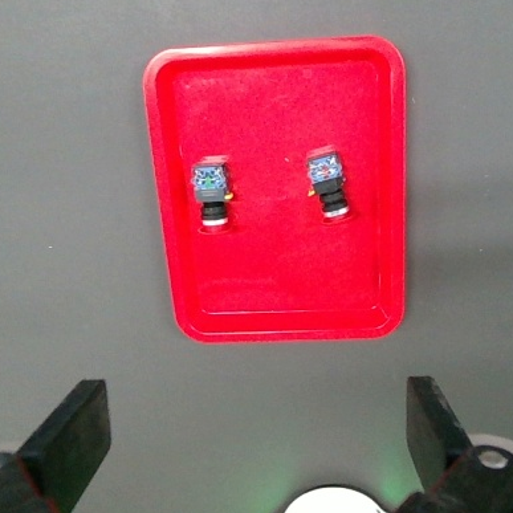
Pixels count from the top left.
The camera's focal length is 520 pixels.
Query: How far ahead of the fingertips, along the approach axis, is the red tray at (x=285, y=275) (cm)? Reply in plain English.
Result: The along-axis distance from the fingertips to the red tray at (x=285, y=275) works out to 43.7 cm.
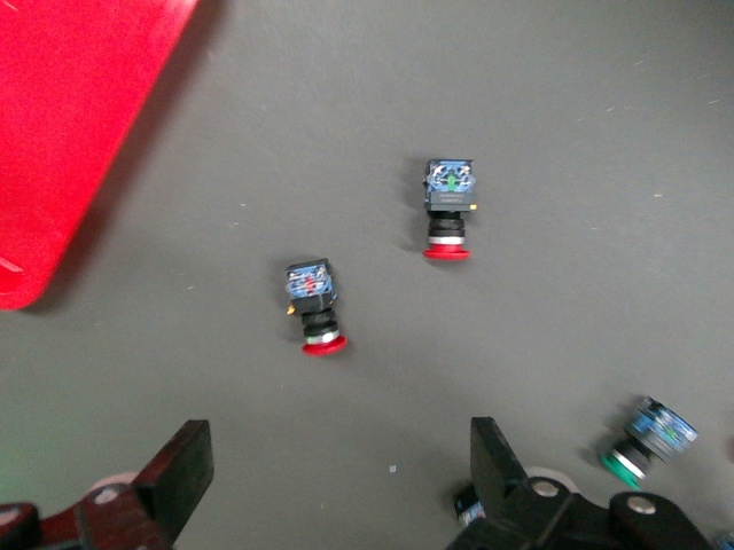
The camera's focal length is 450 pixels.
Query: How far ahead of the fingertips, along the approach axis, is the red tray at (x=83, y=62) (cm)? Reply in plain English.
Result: The along-axis distance from the fingertips to the red tray at (x=83, y=62) works out to 19.6 cm.
